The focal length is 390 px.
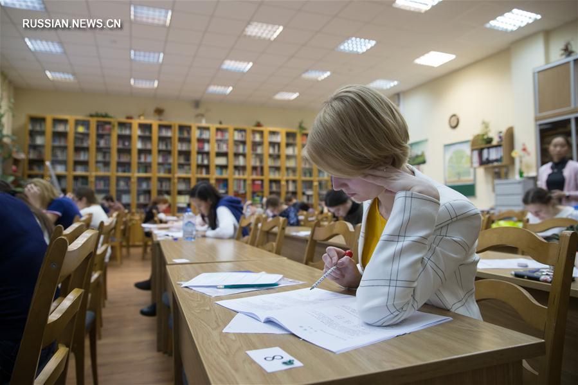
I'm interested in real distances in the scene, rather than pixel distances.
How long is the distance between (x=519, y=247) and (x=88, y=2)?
6.04 meters

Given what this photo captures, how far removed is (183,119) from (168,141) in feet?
2.59

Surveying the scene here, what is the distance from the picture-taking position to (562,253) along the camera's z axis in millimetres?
928

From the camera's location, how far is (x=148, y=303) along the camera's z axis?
391cm

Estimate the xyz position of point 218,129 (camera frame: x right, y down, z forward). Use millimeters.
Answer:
(-1881, -1676, 10391)

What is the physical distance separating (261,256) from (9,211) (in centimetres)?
104

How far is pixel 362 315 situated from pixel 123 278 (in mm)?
4993

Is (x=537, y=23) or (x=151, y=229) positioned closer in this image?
(x=151, y=229)

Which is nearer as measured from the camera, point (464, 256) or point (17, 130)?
point (464, 256)

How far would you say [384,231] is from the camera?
0.81 metres

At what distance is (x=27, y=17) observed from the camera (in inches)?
226

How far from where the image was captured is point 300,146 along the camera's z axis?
11.1m

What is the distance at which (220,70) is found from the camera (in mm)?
8109

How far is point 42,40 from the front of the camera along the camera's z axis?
6.48m

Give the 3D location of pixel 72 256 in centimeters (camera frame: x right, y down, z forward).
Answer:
(-47, 14, 86)

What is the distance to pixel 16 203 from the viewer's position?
53.6 inches

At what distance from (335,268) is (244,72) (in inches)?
307

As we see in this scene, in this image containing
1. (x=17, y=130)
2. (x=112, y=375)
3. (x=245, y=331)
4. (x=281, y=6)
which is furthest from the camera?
(x=17, y=130)

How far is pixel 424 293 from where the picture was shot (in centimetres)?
79

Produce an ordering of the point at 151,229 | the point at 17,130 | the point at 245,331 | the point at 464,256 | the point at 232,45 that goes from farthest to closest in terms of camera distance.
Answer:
1. the point at 17,130
2. the point at 232,45
3. the point at 151,229
4. the point at 464,256
5. the point at 245,331

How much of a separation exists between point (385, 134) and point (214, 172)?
31.8ft

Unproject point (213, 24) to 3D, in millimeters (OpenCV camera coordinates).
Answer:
(-1172, -2602, 6035)
